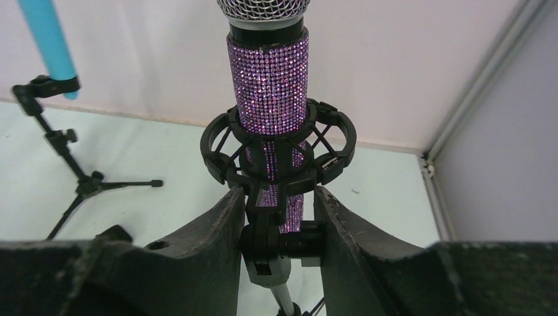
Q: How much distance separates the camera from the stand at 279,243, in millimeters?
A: 117
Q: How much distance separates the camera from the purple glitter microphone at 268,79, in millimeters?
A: 130
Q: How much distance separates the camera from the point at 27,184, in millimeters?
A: 535
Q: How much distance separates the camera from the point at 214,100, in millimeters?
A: 647
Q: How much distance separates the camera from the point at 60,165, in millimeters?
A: 569
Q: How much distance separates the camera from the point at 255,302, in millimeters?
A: 424
